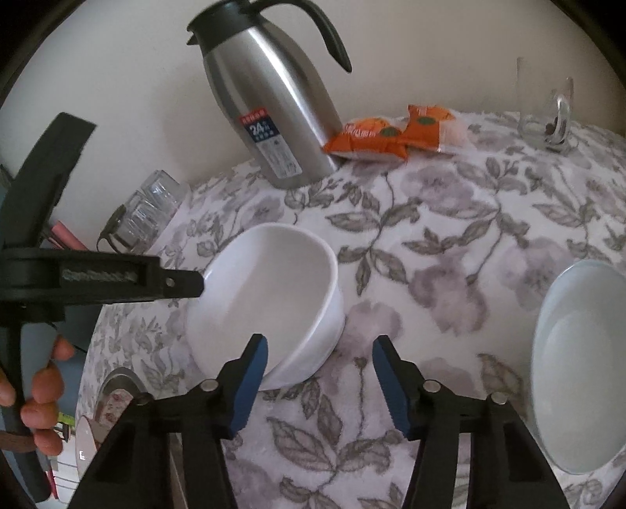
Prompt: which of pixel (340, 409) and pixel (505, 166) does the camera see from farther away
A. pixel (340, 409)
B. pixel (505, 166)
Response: B

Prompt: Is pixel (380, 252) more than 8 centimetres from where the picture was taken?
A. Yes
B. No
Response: A

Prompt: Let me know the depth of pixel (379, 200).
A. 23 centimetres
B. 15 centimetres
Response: A

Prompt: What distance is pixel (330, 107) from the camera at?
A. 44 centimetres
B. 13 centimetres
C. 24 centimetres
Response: C

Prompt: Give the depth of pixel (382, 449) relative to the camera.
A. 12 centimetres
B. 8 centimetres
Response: A

